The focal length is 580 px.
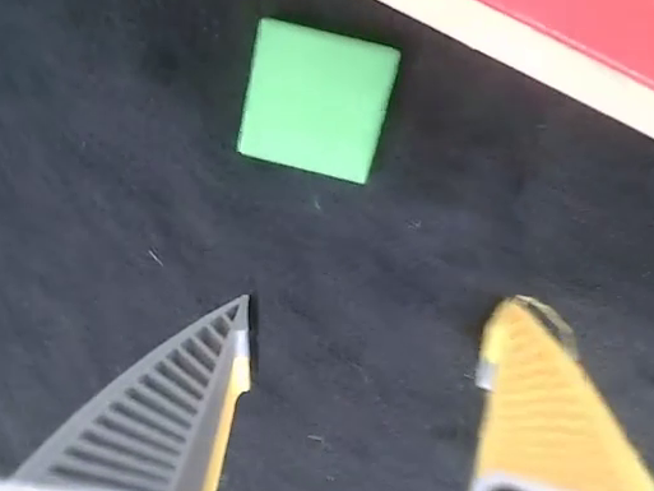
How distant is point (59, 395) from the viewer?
0.673 feet

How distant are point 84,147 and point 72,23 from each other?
3.4 centimetres

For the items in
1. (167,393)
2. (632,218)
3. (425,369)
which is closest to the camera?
(167,393)

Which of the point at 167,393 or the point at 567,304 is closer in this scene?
the point at 167,393

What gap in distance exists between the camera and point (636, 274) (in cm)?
17.1

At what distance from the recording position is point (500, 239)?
16.8 cm

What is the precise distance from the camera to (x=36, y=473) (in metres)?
0.077

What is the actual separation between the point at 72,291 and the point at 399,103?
0.120 metres

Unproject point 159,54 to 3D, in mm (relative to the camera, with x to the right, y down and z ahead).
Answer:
(-45, -52, 153)

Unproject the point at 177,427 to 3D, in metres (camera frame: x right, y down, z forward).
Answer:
(-0.023, 0.028, 0.090)

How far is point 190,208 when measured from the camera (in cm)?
17.1

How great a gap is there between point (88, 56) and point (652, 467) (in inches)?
8.46

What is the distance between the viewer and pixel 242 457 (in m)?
0.209

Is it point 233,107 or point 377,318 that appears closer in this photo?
point 233,107

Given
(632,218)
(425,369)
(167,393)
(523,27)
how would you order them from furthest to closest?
(425,369) → (632,218) → (523,27) → (167,393)

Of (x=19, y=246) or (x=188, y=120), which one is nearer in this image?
(x=188, y=120)

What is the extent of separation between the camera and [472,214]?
166mm

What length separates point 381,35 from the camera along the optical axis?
0.484ft

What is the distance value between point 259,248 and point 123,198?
0.044 meters

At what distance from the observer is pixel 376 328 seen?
7.21 inches

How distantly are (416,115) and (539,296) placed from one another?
6.5 cm

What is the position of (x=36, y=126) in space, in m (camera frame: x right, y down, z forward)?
(-0.085, -0.035, 0.164)

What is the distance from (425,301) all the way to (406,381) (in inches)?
1.18
